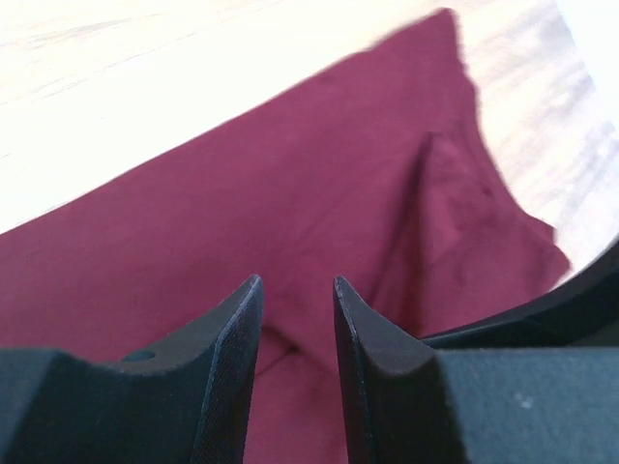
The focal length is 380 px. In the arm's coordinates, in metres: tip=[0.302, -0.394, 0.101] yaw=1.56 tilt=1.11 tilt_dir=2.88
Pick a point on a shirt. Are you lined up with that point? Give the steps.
Shirt: pixel (291, 193)
Spot straight below the gripper: (240, 291)
Error right in the image ≈ 0.028 m
Error up in the image ≈ 0.059 m
Image right, in the arm's axes = (cos(yaw), sin(yaw)) = (cos(1.56), sin(1.56)) = (0.011, 1.000)
Image up, in the arm's axes = (-sin(yaw), cos(yaw)) = (-1.000, 0.011)
Move = error right × image right + error up × image up = 0.028 × (0.011, 1.000) + 0.059 × (-1.000, 0.011) = (-0.059, 0.029) m
Goal = tip + move = (0.302, -0.394) + (-0.059, 0.029) = (0.243, -0.365) m
Length of the move = √((-0.059)² + 0.029²) = 0.066 m
Lined up (within 0.02 m)? 0.066 ≥ 0.02, so no
